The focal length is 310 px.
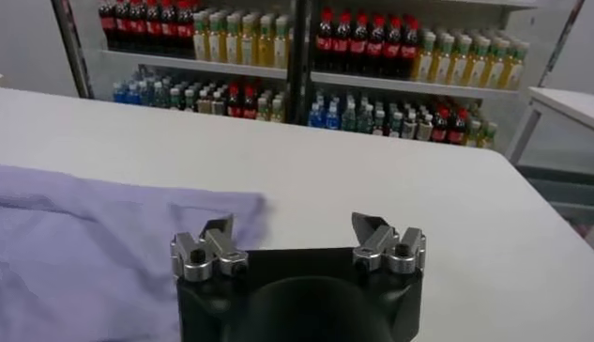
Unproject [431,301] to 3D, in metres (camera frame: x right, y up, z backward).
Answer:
(0.131, -0.127, -0.296)

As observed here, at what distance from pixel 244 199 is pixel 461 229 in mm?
285

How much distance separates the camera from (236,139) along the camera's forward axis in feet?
1.835

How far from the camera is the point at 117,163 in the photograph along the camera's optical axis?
18.23 inches

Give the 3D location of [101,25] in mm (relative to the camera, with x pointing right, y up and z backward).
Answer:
(-866, 643, -1364)

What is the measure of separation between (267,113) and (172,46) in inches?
20.46

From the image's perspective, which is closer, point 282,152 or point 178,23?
point 282,152

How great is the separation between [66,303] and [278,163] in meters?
0.315

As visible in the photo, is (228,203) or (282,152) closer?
(228,203)

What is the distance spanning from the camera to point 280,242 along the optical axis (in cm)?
34.9

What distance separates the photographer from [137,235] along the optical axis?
342 mm

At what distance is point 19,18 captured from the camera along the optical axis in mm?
1904

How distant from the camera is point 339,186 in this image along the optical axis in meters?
0.455

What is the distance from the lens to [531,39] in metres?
1.239

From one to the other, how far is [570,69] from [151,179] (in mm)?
2313

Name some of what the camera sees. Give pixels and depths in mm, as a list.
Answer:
- shirt (101, 242): 328 mm

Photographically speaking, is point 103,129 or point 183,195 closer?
point 183,195

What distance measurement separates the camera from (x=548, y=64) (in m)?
1.138
